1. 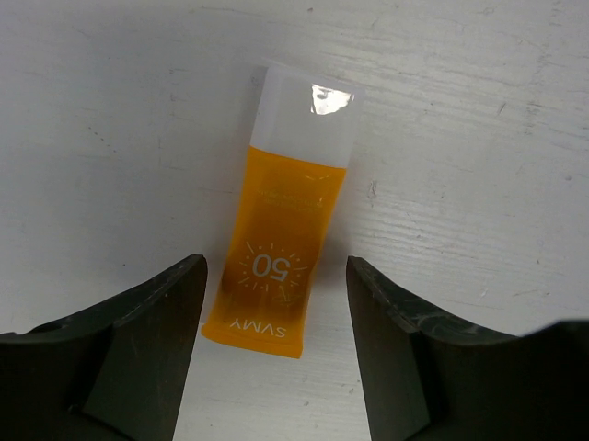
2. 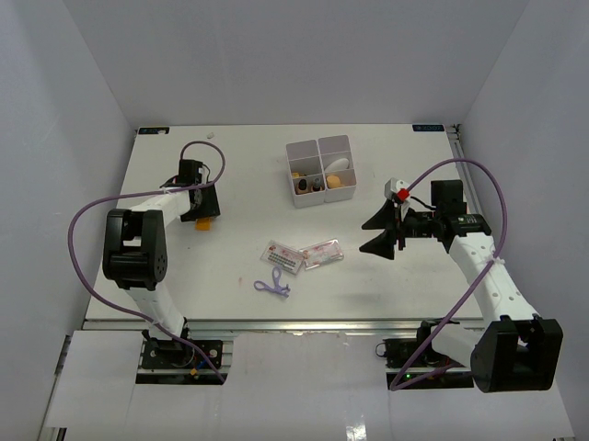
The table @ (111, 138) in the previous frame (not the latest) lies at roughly 138 millimeters from the camera.
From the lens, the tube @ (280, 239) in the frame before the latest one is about 135 millimeters away.
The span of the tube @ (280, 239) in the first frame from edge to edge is 34 millimeters.
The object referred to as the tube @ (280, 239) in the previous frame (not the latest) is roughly 114 millimeters long.
